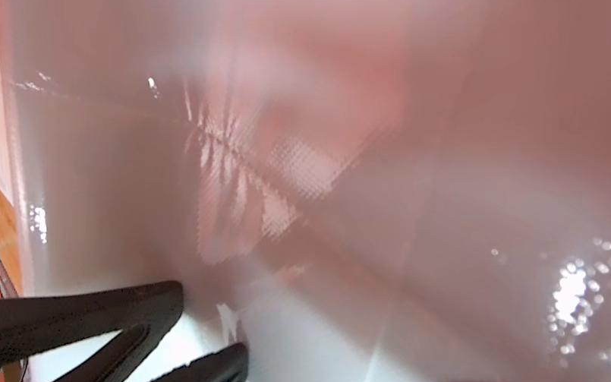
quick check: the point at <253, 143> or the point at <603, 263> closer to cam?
the point at <603, 263>
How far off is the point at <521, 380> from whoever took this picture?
81 mm
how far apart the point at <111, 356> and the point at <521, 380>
109 mm
